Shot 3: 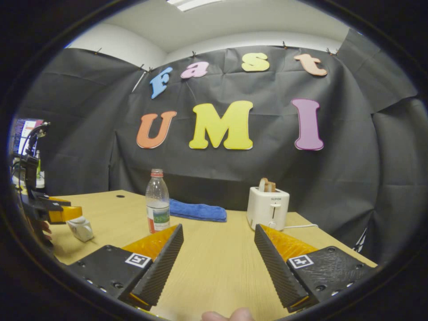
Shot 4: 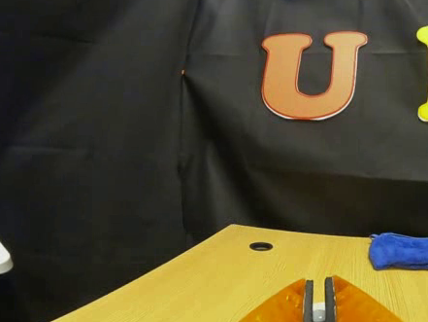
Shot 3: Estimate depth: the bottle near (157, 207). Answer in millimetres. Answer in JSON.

{"answer_mm": 323}

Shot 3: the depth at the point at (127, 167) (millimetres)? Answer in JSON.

{"answer_mm": 963}

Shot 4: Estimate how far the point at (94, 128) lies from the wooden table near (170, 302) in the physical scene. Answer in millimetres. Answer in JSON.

{"answer_mm": 572}

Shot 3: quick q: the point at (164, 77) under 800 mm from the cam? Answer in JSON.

{"answer": false}

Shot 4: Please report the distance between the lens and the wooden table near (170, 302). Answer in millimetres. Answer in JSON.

{"answer_mm": 409}

